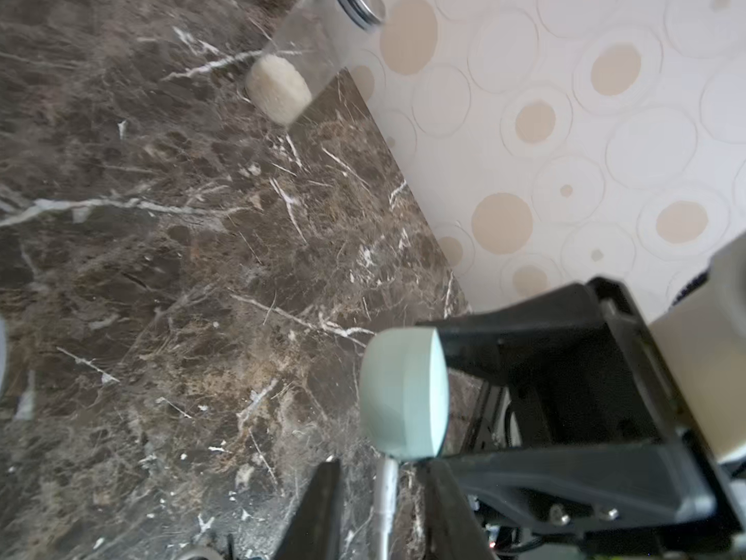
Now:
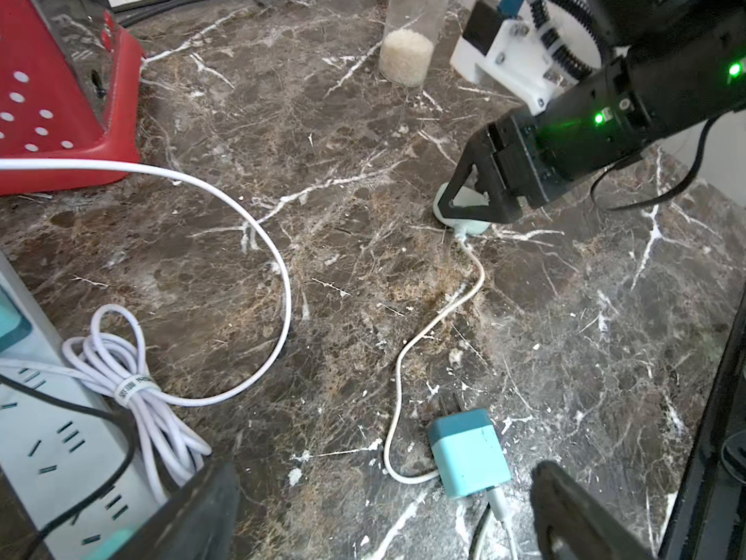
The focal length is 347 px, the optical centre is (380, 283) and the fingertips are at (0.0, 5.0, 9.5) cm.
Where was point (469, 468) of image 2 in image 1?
out of view
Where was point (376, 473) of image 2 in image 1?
out of view
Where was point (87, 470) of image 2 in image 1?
out of view
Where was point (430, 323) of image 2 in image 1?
[223, 430]
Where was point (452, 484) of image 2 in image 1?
out of view
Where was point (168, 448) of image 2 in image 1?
out of view
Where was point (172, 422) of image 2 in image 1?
out of view
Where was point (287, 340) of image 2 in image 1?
out of view
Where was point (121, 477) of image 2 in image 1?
out of view
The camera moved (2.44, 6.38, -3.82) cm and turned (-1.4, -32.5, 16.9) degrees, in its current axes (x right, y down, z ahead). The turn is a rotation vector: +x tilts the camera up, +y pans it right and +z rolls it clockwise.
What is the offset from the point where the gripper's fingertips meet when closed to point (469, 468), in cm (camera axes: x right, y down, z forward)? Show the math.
Same point in image 1: out of view, so can't triangulate
Depth ≈ 22.0 cm
Right of the camera ≈ 5.7 cm
Down from the camera ≈ 11.0 cm
Offset = (right, down, depth) − fingertips = (5.7, 11.0, 22.0) − (0.0, 5.0, 9.5) = (5.7, 6.0, 12.5) cm
Is that point where the fingertips would close? no
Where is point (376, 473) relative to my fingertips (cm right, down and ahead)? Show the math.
Same point in image 1: out of view, so can't triangulate
Depth ≈ 23.7 cm
Right of the camera ≈ -0.3 cm
Down from the camera ≈ 12.1 cm
Offset = (right, down, depth) − fingertips = (-0.3, 12.1, 23.7) − (0.0, 5.0, 9.5) = (-0.3, 7.1, 14.2) cm
Is that point where the fingertips would close? no
